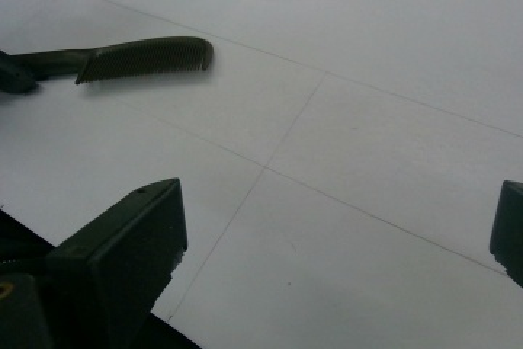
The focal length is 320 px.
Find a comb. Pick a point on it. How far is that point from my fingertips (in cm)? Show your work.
Where the fingertips would meet: at (332, 192), depth ~ 11.2 cm
Comb: at (176, 54), depth ~ 26.1 cm
Forward = object depth - fingertip depth = 26.1 - 11.2 = 14.9 cm
Right of the fingertips ~ -11.7 cm
Down from the fingertips ~ -10.6 cm
Straight-line distance = sqrt(forward**2 + right**2 + down**2) = sqrt(14.9**2 + (-11.7)**2 + (-10.6)**2) = 21.7 cm
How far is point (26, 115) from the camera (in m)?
0.257
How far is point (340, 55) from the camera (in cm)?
25.3
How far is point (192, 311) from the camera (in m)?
0.178
